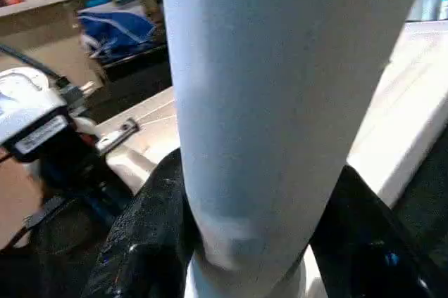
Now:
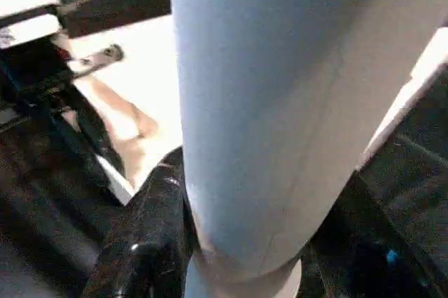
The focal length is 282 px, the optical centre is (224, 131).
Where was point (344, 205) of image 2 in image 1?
on the gripper
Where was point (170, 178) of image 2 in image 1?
on the gripper
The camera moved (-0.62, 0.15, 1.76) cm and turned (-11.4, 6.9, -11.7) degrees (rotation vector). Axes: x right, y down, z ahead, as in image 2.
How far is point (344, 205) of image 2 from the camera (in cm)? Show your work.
Same point in image 1: it moves with the camera, so can't triangulate
Depth by eye ≈ 6.7 cm
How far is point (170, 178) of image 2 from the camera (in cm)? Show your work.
Same point in image 1: it moves with the camera, so can't triangulate
Depth by eye ≈ 7.1 cm
